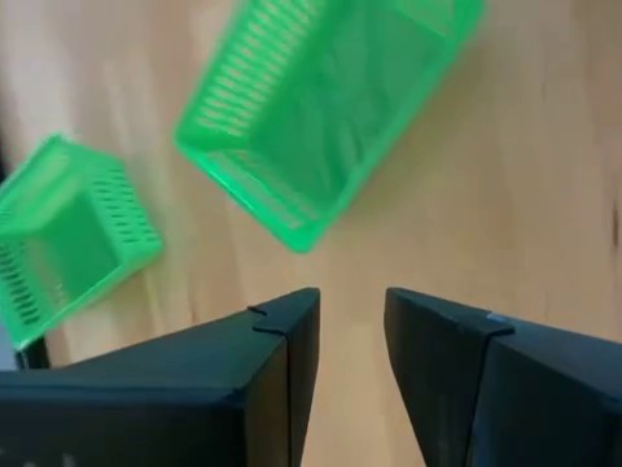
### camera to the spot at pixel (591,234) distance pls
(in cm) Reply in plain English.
In camera coordinates, the spot at pixel (591,234) has a depth of 22.8 cm.

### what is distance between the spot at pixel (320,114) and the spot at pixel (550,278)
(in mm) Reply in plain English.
Measured point to point, the spot at pixel (320,114) and the spot at pixel (550,278) are 173 mm apart.

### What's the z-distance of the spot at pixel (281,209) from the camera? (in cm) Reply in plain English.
Along the camera's viewing axis, the spot at pixel (281,209) is 26.3 cm out.

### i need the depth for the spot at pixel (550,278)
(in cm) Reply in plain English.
The spot at pixel (550,278) lies at roughly 23.8 cm from the camera.

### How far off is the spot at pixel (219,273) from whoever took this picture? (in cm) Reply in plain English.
Looking through the camera, the spot at pixel (219,273) is about 32.7 cm away.

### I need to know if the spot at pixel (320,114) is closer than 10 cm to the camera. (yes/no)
No.

